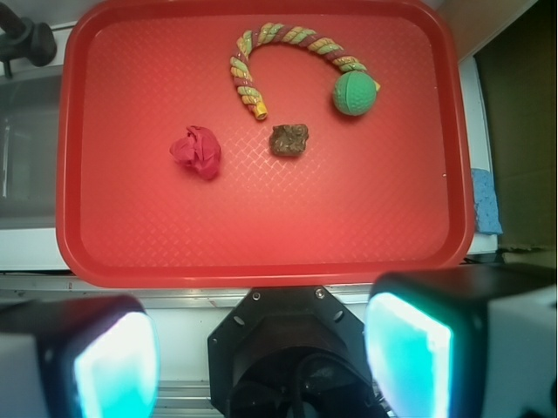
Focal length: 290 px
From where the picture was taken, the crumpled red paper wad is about 256 mm away.
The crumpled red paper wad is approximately 40 mm in width.
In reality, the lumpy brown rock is 36 mm wide.
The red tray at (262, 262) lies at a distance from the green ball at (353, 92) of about 182 mm.
